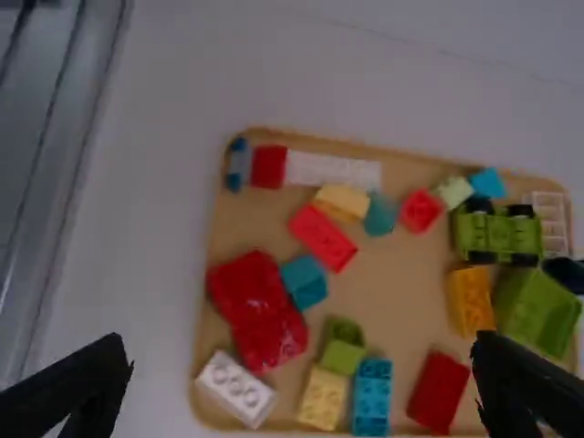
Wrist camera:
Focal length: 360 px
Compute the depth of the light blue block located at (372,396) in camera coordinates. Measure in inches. The light blue block located at (372,396) sits about 12.0 in away.
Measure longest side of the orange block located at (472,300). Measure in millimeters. I'd put the orange block located at (472,300) at 69 mm.
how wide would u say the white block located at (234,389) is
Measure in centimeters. 3.5 cm or so.
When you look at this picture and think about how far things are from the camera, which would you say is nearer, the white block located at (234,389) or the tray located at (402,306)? The nearer one is the white block.
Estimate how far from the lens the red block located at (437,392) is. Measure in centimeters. Its depth is about 31.2 cm.
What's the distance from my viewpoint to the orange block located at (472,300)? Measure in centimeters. About 33.6 cm.
